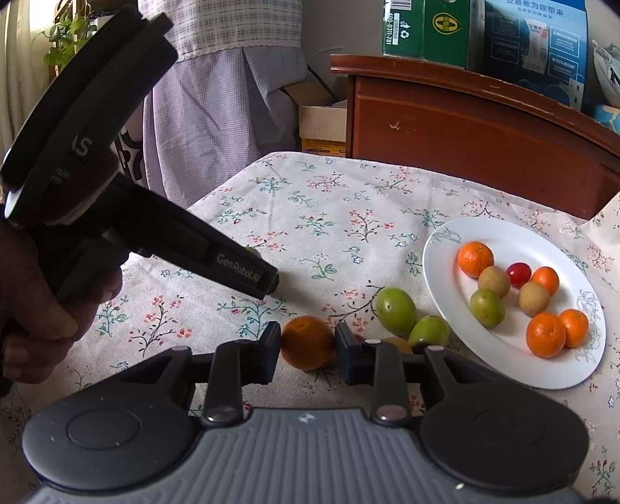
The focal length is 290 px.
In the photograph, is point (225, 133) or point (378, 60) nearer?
point (378, 60)

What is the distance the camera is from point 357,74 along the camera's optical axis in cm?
33.1

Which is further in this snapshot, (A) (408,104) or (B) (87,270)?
(A) (408,104)

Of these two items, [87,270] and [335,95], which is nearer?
[87,270]

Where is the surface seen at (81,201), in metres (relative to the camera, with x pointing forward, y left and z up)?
(0.066, 0.068, 0.016)

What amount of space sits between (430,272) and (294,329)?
13.2 cm

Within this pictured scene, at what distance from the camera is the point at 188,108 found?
50.6cm

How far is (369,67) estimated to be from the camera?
31.7cm

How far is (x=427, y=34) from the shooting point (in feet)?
0.853

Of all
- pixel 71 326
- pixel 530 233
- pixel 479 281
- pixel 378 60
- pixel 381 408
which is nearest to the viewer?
pixel 381 408

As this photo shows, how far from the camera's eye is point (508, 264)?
9.30 inches

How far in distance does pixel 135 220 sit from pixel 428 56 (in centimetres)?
36.5

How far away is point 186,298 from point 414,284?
186 mm

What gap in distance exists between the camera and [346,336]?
4.60 inches

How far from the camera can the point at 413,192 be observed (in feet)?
1.149

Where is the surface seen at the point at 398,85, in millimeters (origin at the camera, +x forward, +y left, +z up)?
(325, -117, 220)

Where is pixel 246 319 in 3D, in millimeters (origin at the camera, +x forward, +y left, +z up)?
(201, 46, -48)

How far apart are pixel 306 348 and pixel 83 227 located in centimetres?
11.3

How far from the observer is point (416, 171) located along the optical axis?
1.257 ft

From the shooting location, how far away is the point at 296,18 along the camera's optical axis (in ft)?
1.624

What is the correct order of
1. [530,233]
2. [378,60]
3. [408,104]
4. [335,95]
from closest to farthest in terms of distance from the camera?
[530,233]
[378,60]
[408,104]
[335,95]

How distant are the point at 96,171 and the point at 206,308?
0.155 meters

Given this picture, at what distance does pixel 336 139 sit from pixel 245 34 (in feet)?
0.941
